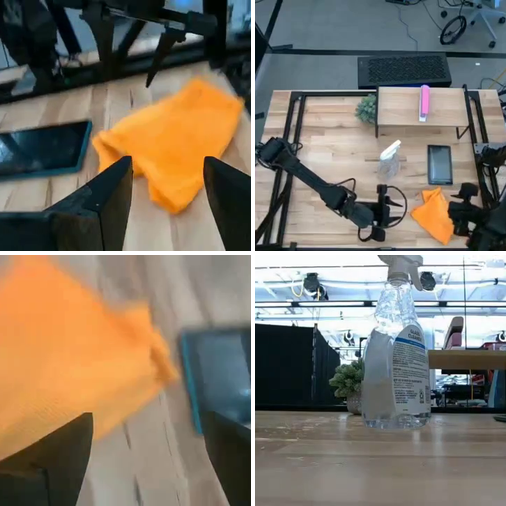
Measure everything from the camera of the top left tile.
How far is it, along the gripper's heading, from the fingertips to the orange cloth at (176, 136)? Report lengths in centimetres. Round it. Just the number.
18
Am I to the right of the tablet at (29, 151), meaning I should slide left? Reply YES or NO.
YES
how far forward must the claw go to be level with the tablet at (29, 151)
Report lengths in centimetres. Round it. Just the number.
25
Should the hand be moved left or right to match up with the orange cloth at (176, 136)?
right
